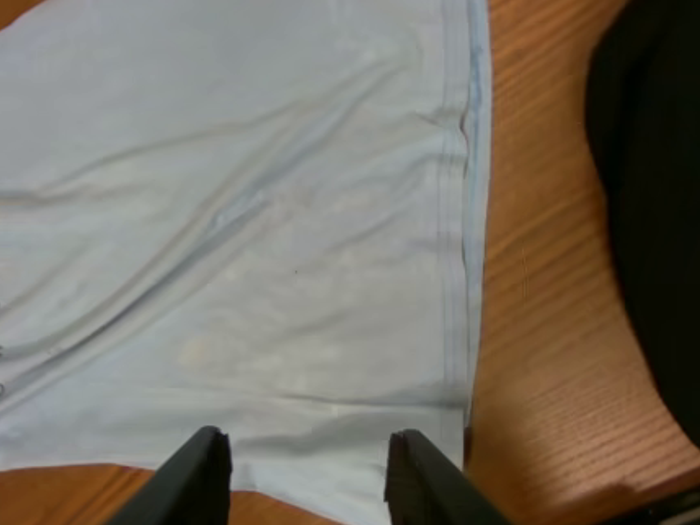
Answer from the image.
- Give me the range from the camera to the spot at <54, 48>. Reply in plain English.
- 38.5 centimetres from the camera.
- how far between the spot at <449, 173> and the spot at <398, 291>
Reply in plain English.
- Straight line: 8.6 centimetres.
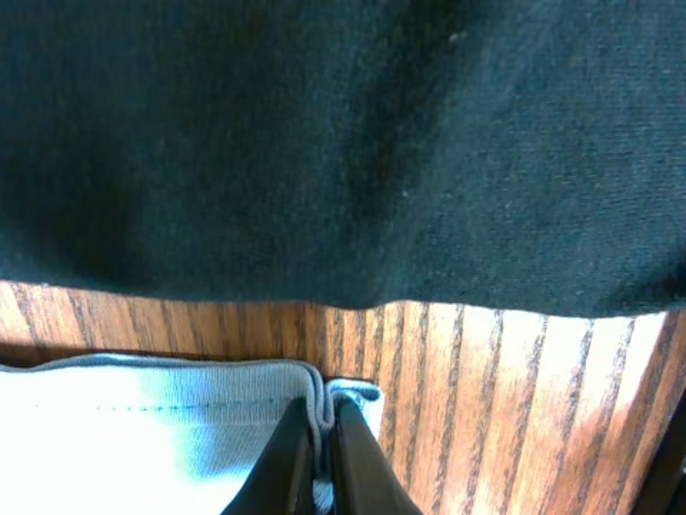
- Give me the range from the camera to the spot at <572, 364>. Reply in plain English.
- 9.6 centimetres from the camera.
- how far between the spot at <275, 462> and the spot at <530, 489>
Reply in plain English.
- Straight line: 7.5 centimetres.
